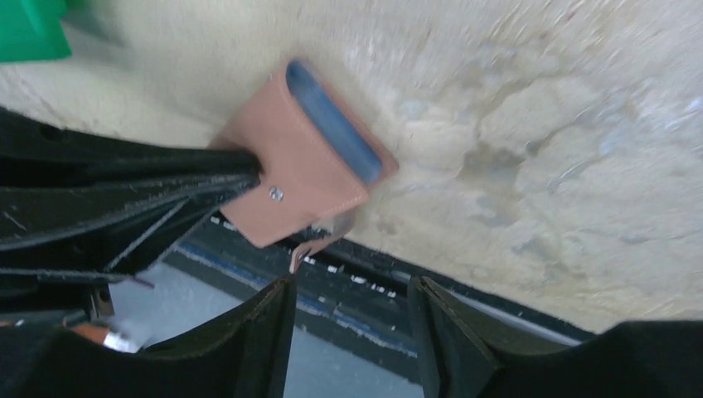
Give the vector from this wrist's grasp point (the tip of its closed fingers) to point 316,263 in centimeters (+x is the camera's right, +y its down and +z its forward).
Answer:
(-3.0, 1.8, 12.4)

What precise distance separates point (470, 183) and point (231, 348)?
0.135 metres

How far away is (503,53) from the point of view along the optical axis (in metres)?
0.133

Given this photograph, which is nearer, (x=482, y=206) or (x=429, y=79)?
(x=429, y=79)

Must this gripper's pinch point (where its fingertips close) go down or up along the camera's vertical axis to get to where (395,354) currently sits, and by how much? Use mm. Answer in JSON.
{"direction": "down", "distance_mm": 100}

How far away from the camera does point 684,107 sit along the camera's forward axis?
12.1cm

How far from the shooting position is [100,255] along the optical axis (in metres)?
0.157

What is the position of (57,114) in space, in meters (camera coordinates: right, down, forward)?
(-0.249, -0.075, 0.294)

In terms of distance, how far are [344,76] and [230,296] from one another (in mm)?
282

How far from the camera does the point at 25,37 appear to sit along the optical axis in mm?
179

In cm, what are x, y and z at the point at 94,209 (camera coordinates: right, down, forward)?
(-9.6, 0.2, 13.0)

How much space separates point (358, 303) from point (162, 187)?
17.7 centimetres

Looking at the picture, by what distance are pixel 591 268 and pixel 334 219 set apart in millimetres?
136

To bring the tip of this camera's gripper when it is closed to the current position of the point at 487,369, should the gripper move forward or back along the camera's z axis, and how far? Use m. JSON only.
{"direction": "back", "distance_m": 0.085}

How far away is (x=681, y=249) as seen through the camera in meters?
0.152

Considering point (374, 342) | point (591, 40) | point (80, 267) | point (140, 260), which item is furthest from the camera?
point (374, 342)

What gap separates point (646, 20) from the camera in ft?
0.362

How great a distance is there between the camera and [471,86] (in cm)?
14.5

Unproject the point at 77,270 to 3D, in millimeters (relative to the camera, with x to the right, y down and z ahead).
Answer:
(-114, 27, 145)

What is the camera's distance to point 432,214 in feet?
0.646

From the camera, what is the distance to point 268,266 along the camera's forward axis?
0.987 ft

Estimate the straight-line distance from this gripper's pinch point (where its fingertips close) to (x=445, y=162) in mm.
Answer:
68

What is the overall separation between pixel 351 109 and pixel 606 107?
104 millimetres

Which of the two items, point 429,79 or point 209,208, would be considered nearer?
point 429,79

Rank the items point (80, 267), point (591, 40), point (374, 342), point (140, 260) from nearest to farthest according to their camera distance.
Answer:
point (591, 40) < point (80, 267) < point (140, 260) < point (374, 342)

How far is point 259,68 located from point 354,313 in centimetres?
19.7
